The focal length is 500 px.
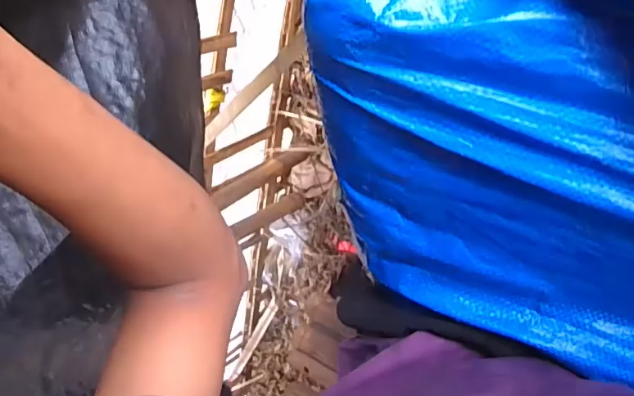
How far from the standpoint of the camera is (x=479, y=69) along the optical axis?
294 millimetres

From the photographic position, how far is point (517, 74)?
0.286 m

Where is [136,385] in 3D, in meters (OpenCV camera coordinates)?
(-0.099, 0.112, 0.261)

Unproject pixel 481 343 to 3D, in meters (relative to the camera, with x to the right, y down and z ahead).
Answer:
(0.140, 0.132, 0.412)

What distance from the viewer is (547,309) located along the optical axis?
0.378 metres

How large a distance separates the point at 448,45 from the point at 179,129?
1.609 feet

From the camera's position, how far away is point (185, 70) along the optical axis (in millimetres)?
703

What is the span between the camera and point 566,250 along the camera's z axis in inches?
13.27

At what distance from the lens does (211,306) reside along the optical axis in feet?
0.986

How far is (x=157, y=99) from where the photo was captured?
2.059 ft

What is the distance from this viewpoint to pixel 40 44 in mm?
510

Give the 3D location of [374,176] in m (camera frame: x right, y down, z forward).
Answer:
(0.045, -0.017, 0.397)

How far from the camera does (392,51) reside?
0.311 meters

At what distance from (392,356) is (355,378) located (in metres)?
0.037
